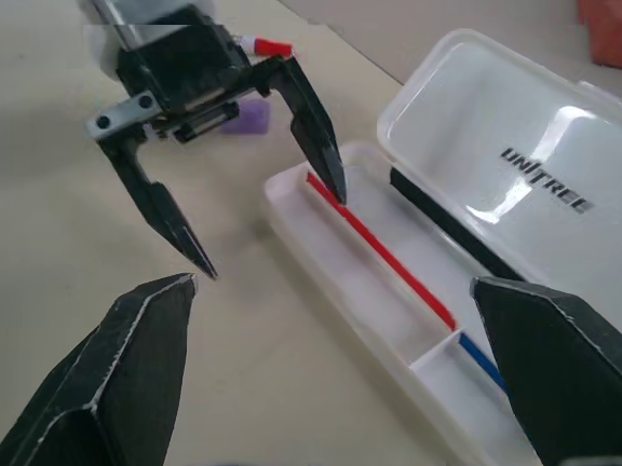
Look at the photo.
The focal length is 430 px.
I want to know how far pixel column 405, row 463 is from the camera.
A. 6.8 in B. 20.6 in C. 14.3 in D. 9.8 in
A
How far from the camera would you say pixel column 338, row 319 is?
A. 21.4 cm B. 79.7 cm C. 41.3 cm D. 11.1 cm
A
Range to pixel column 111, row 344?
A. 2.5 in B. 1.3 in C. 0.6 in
A
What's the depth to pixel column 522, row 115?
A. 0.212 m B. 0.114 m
A
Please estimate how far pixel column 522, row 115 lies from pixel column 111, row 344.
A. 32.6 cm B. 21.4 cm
B
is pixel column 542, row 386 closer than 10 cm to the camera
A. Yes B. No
A
